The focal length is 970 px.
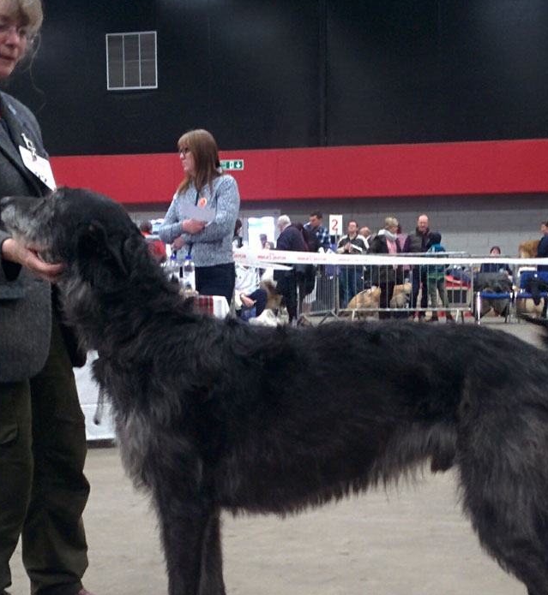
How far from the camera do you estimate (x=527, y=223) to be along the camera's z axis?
19.2 m

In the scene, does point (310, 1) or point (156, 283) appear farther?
point (310, 1)

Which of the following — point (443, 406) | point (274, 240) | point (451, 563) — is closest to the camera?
point (443, 406)

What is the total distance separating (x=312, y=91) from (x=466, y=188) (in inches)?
140

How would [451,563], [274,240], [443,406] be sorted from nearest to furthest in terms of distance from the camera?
[443,406]
[451,563]
[274,240]

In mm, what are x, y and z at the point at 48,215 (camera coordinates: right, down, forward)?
(-570, -207, 2453)

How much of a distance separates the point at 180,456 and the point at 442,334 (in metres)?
0.71

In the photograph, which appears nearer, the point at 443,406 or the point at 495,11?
the point at 443,406

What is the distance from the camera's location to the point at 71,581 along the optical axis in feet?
9.73

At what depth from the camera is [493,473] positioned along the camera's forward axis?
2.23 metres

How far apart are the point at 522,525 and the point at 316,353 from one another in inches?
25.4

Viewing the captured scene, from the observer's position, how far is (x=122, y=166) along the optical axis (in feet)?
64.4

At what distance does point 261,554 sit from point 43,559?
36.3 inches

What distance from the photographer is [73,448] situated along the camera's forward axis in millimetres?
2955

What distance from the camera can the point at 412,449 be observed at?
2.37 metres

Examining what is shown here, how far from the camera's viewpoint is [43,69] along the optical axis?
20.4m

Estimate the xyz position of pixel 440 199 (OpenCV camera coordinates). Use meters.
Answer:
(3.33, -1.95, 19.52)

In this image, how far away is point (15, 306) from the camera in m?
2.66

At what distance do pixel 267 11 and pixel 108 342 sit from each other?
17.8 m

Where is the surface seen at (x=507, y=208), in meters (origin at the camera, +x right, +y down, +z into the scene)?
(4.61, -1.76, 19.29)

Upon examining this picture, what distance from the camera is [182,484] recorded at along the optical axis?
7.72 ft

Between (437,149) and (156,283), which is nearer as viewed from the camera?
(156,283)

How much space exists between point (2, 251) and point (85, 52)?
61.5 ft
